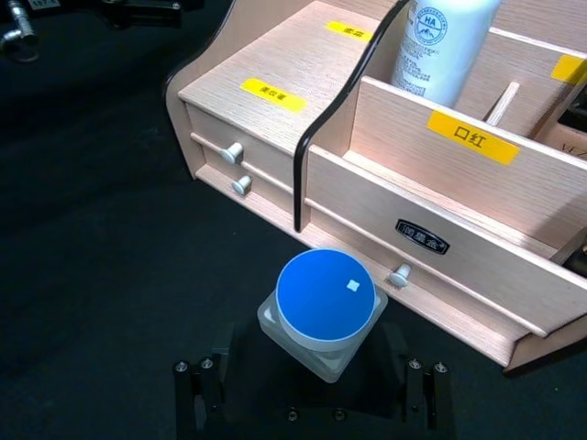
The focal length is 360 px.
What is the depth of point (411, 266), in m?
0.232
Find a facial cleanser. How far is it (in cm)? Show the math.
Pixel: (445, 46)
Edges: (406, 26), (477, 55)
Span in the image = √((477 − 406)² + (55 − 26)²) = 77 px
Physical span ≈ 4.2 cm
Distance = focal length × physical span / span in the image = 360 × 4.2 / 77 = 19.6 cm
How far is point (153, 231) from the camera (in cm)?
28.3
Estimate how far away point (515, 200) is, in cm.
21.1
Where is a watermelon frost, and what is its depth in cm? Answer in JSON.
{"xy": [326, 303], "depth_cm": 19.0}
